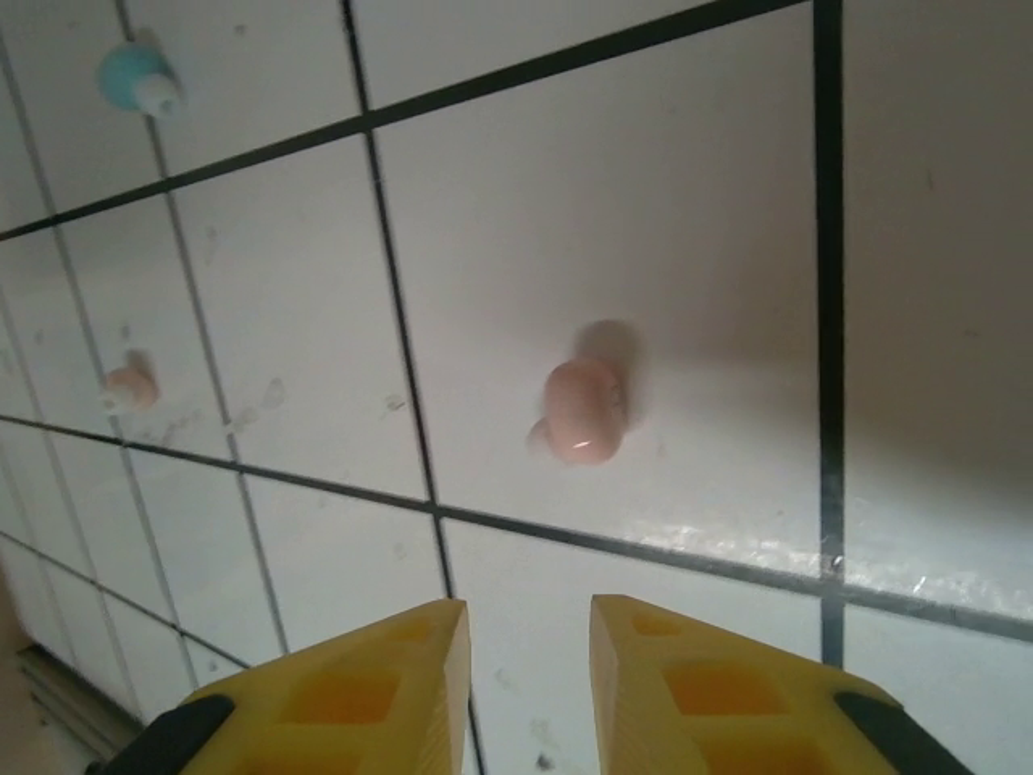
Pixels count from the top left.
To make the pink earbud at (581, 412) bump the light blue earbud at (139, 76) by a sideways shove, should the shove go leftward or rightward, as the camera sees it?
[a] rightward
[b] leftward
b

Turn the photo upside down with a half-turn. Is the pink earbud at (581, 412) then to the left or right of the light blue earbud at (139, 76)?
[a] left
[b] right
a

